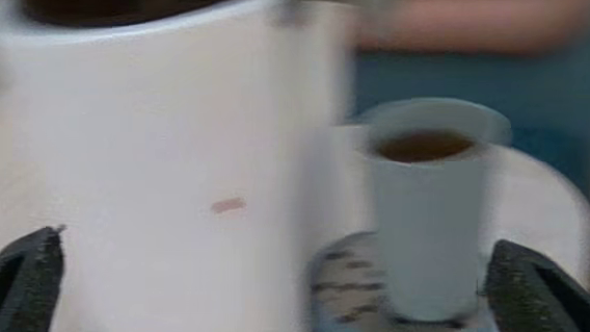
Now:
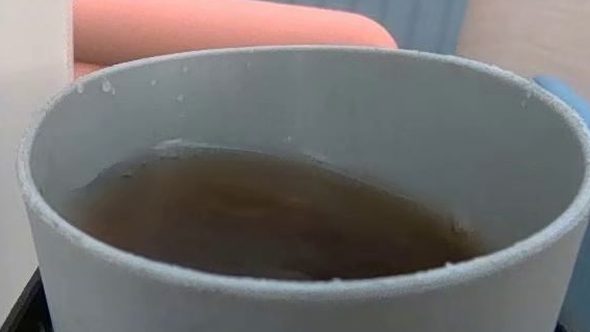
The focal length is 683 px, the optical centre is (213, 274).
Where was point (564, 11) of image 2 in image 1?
out of view
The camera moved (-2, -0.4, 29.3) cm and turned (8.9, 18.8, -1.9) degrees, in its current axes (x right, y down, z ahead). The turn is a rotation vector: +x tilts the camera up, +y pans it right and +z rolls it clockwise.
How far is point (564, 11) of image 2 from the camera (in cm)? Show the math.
In image 1: out of view, so can't triangulate
Estimated depth ≈ 97.5 cm
